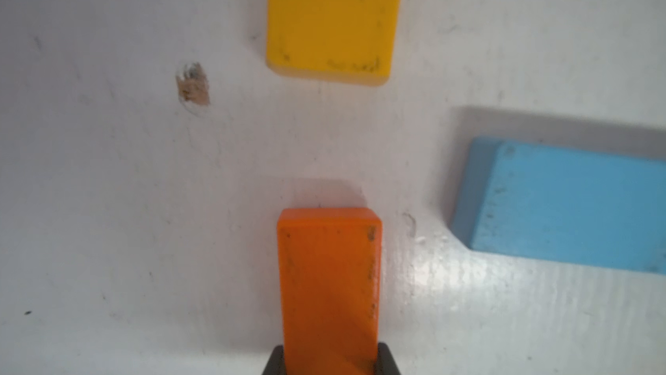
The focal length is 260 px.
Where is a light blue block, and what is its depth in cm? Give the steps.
Location: (550, 203)
Opposite edges: (558, 260), (573, 150)
Apparent size = √((573 - 558)² + (260 - 150)²) = 111 px
Real size ≈ 2.8 cm
Depth = focal length × real size / apparent size = 260 × 2.8 / 111 = 6.6 cm
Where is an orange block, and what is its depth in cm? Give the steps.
Location: (324, 339)
Opposite edges: (283, 316), (377, 316)
Apparent size = 377 - 283 = 94 px
Real size ≈ 2.6 cm
Depth = focal length × real size / apparent size = 260 × 2.6 / 94 = 7.2 cm
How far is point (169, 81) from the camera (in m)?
0.076
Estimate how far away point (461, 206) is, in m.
0.078
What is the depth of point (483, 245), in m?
0.072
